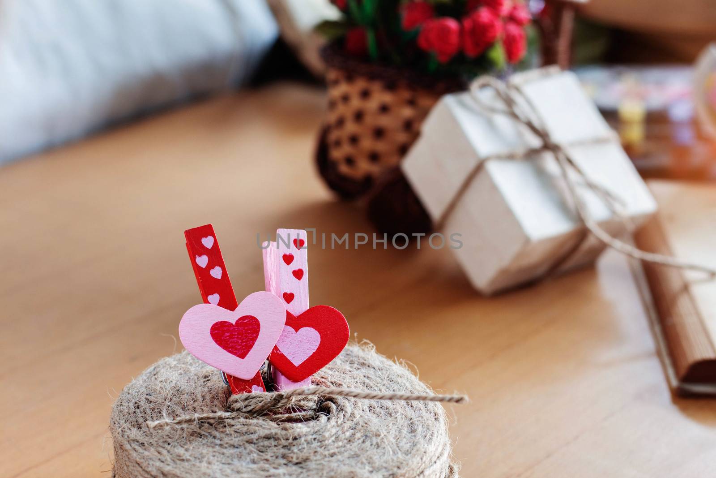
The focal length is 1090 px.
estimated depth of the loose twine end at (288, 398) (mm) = 203
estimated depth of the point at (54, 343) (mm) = 283
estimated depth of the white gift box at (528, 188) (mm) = 303
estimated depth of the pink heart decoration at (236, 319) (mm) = 206
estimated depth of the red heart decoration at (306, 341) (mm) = 210
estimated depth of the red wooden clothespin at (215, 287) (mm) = 208
